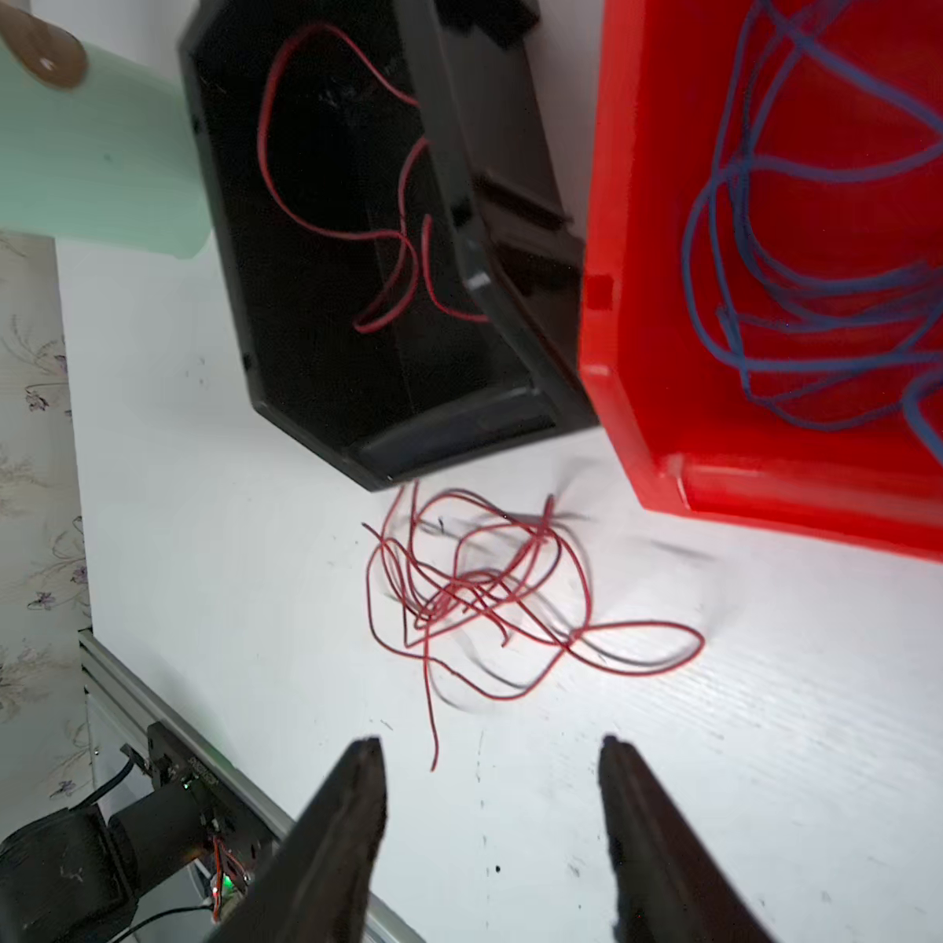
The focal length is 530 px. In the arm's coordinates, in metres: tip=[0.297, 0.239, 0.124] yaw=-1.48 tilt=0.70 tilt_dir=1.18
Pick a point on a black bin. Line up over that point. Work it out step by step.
Black bin: pixel (361, 384)
Spot straight below the gripper: (686, 574)
Error right in the picture ≈ -0.136 m
Error up in the picture ≈ 0.062 m
Picture right, in the arm's axes = (cos(yaw), sin(yaw)) = (cos(-1.48), sin(-1.48)) = (0.091, -0.996)
Picture up, in the arm's axes = (-sin(yaw), cos(yaw)) = (0.996, 0.091)
Move = error right · picture right + error up · picture up = -0.136 · (0.091, -0.996) + 0.062 · (0.996, 0.091) = (0.049, 0.141) m
Target = tip + move = (0.297, 0.239) + (0.049, 0.141) = (0.346, 0.380) m
Length of the move = √(0.049² + 0.141²) = 0.149 m
Lined up to begin with (within 0.02 m)? 0.149 ≥ 0.02, so no
